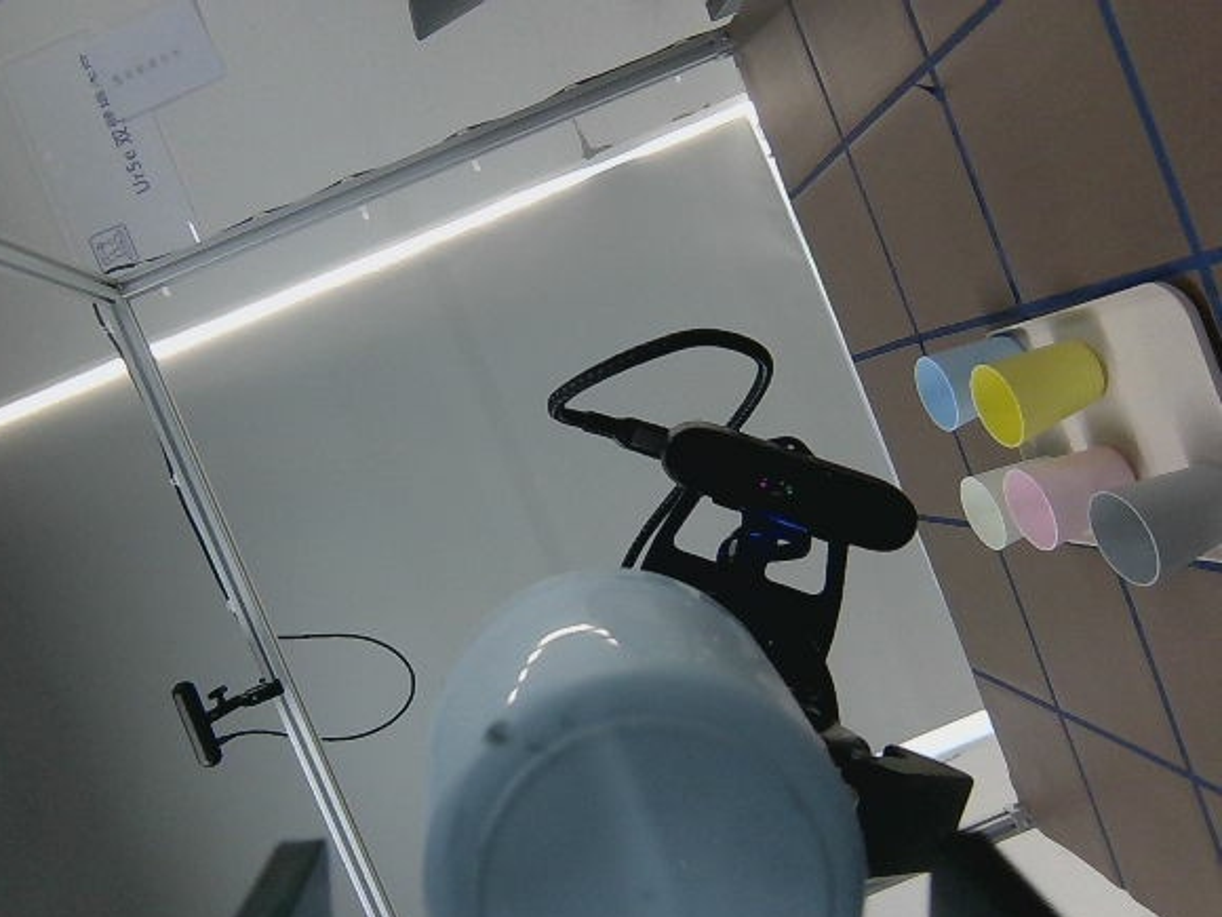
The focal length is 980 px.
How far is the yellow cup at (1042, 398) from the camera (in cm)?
82.5
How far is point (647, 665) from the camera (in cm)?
13.3
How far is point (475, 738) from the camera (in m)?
0.140
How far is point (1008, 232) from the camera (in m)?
0.876
